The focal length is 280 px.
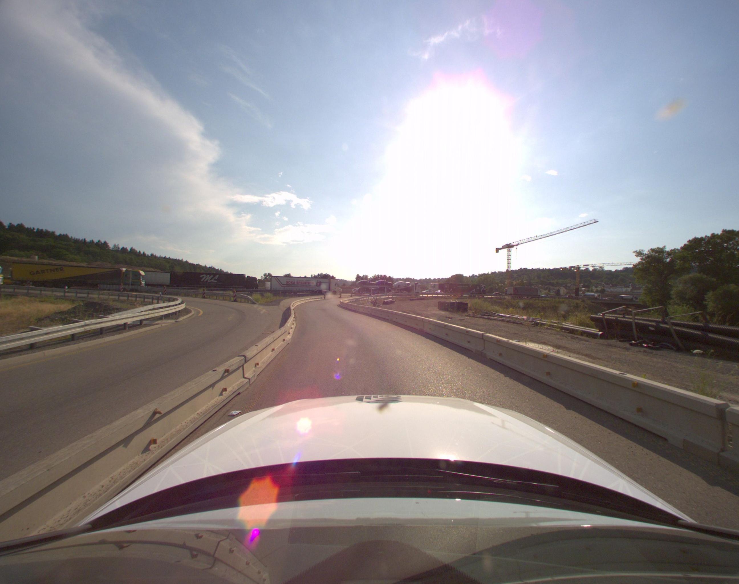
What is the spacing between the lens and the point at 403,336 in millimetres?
9316

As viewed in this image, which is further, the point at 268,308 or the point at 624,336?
the point at 268,308

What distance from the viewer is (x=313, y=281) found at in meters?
67.5

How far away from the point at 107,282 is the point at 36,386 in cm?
6306

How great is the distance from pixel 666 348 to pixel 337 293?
63.4 meters

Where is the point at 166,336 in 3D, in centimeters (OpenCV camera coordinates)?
(-759, 166, 1011)

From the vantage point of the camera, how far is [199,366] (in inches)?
234

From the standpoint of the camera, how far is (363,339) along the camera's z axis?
8.84 meters

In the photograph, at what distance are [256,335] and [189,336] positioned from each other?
7.50ft

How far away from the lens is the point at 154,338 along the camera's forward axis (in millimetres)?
9741

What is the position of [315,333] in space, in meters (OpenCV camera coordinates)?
(-2.20, 1.58, 10.34)

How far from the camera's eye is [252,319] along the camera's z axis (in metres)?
15.9

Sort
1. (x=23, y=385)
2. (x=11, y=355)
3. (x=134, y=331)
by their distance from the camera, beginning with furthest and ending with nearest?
(x=134, y=331) > (x=11, y=355) > (x=23, y=385)

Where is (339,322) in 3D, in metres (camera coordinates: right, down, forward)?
(-1.75, 1.58, 13.85)

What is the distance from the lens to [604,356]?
338 inches

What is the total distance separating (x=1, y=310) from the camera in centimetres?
1787

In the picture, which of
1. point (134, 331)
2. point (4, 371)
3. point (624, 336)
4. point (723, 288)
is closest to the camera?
point (4, 371)

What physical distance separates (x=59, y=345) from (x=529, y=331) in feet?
60.7

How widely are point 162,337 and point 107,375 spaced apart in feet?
17.0

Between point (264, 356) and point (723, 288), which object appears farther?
point (723, 288)

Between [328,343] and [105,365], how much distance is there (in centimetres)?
507

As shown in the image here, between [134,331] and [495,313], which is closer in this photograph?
[134,331]

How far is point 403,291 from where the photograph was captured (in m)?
79.3
